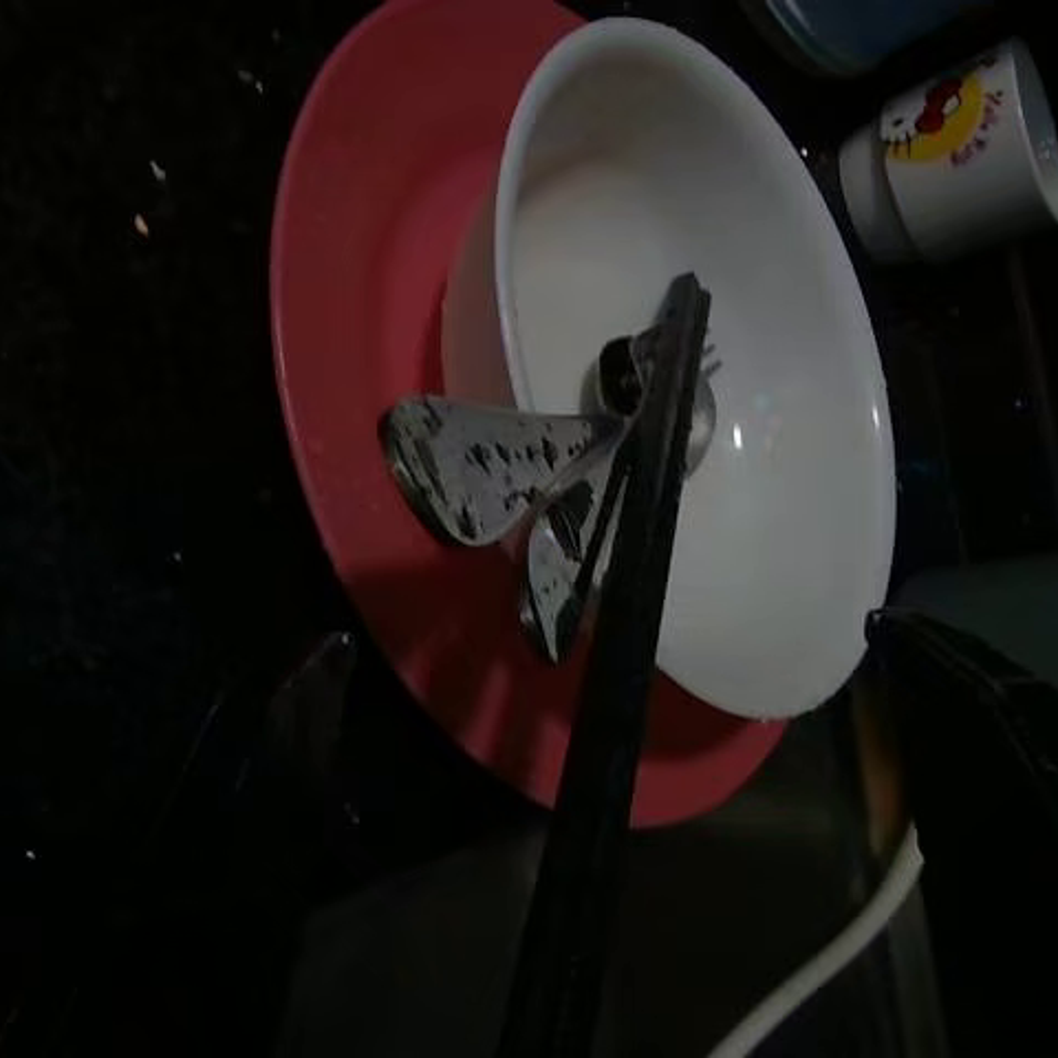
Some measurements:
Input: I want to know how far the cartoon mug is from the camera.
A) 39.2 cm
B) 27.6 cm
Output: A
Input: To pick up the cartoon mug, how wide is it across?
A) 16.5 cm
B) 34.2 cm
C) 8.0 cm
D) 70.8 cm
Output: C
